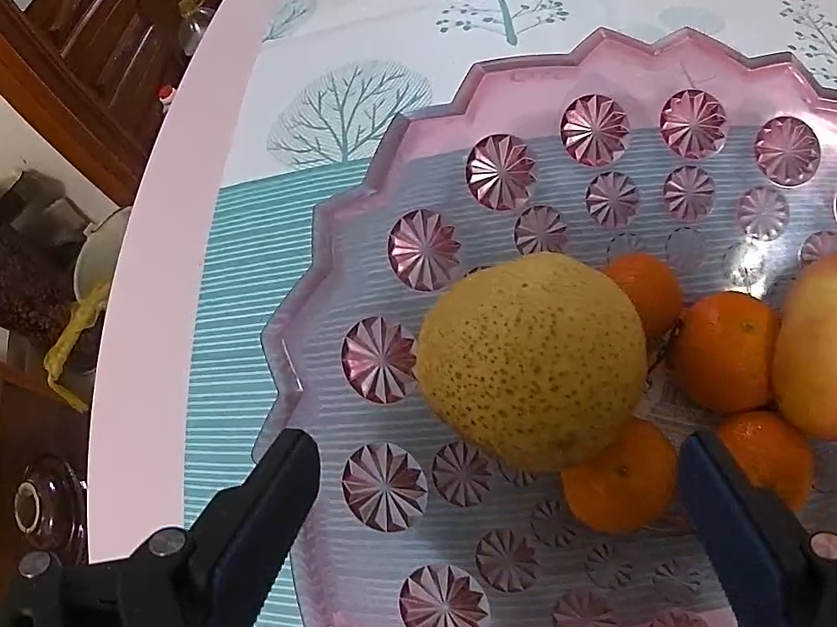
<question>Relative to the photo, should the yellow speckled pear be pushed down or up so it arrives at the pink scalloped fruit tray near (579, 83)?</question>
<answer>Up.</answer>
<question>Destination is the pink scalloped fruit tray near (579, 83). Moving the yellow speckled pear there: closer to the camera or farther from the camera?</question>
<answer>Farther.</answer>
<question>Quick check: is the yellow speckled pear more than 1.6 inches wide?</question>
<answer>Yes.</answer>
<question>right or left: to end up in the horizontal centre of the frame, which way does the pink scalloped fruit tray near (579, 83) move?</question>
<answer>Left.</answer>
